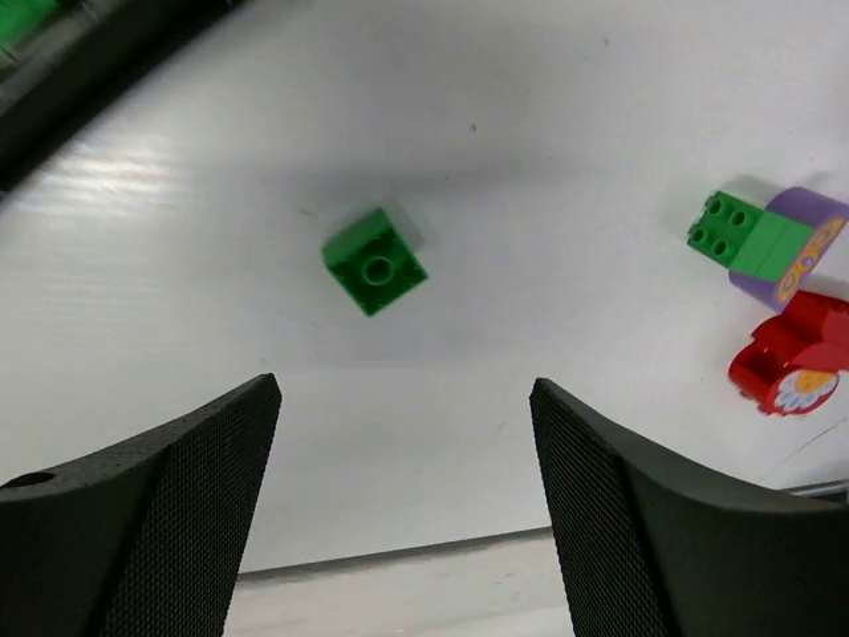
Suppose the purple rounded brick at (824, 212) stays put and the green square plastic brick at (369, 259) gets nudged away from it. Seen from the camera, does the green square plastic brick at (369, 259) slide right or left?

Left

Of the purple rounded brick at (824, 212) or the green square plastic brick at (369, 259), which would a right-moving sweep hit last?

The purple rounded brick

